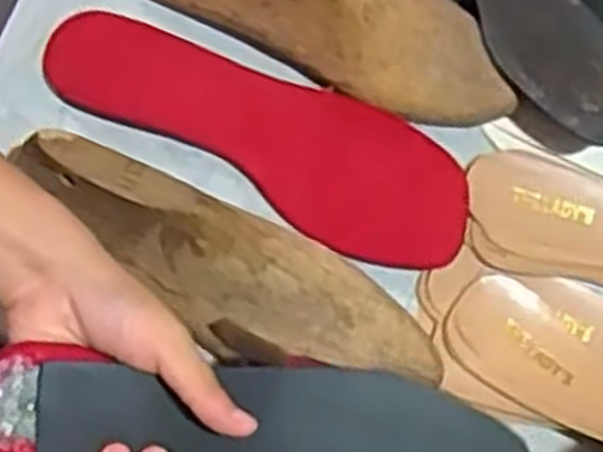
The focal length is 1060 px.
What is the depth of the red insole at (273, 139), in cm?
58.1
